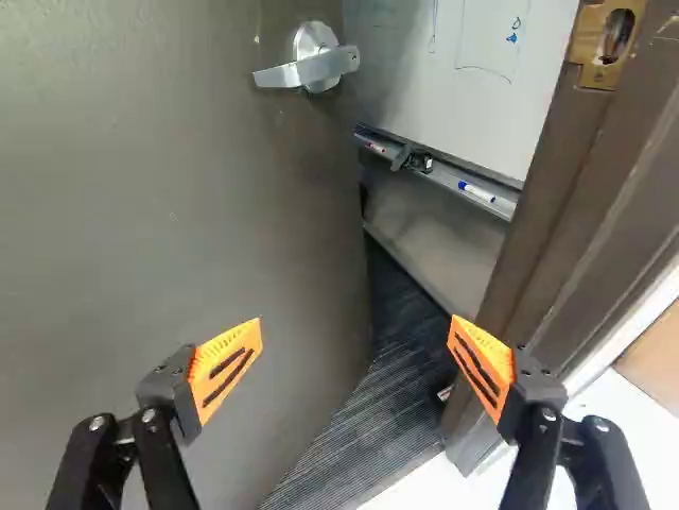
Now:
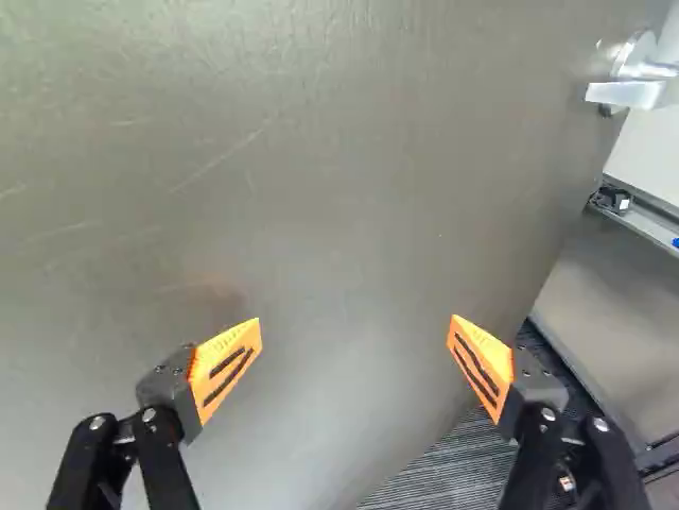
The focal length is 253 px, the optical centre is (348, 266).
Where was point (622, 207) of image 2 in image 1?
[428, 166]
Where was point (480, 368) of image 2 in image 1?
on the gripper
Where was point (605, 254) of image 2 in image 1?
[438, 208]
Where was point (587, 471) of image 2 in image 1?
on the gripper
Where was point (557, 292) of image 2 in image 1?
[420, 247]
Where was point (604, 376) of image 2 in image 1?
[461, 303]
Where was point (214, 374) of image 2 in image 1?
on the gripper
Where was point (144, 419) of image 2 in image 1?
on the gripper
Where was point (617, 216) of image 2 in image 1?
[426, 175]
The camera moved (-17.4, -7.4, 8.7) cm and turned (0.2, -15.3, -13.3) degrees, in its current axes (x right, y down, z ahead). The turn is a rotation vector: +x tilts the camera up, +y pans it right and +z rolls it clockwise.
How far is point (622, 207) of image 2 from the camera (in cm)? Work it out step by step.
Match in image 1: (428, 166)
Lens distortion: too large to triangulate
Depth ≈ 63.6 cm
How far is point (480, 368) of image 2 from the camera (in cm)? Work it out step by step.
Match in image 1: it moves with the camera, so can't triangulate
Depth ≈ 13.8 cm
